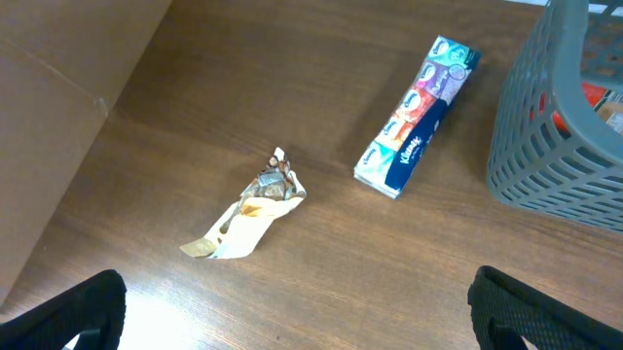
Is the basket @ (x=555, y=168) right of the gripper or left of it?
The answer is right.

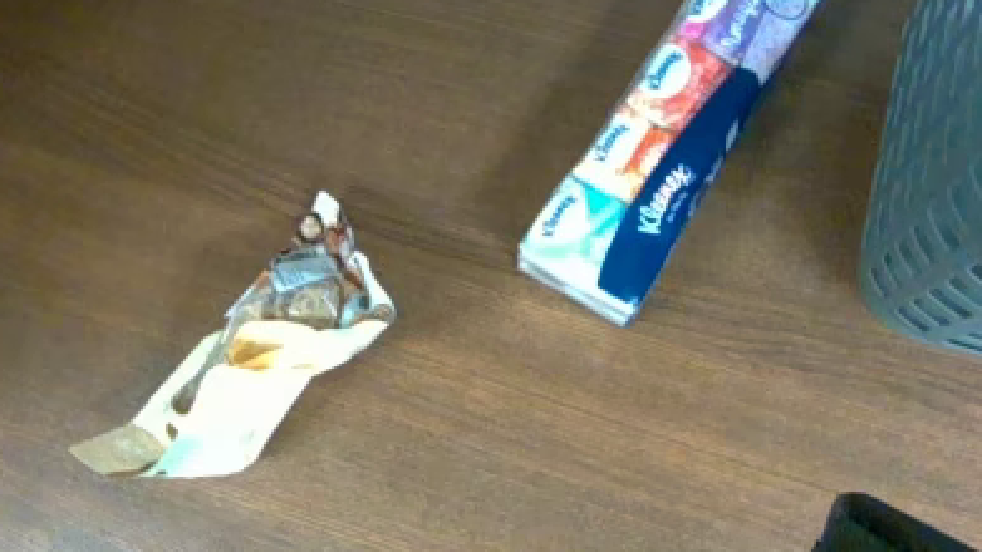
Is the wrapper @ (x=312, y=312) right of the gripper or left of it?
The answer is left.

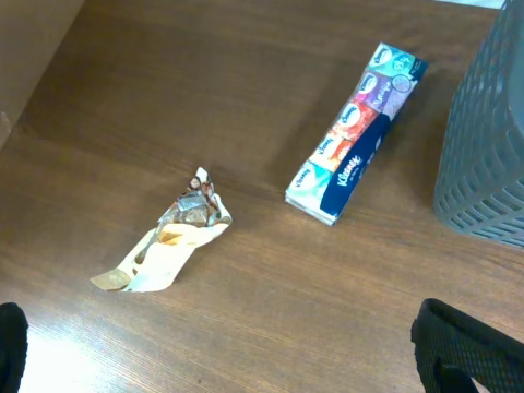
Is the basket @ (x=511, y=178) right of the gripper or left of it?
The answer is right.

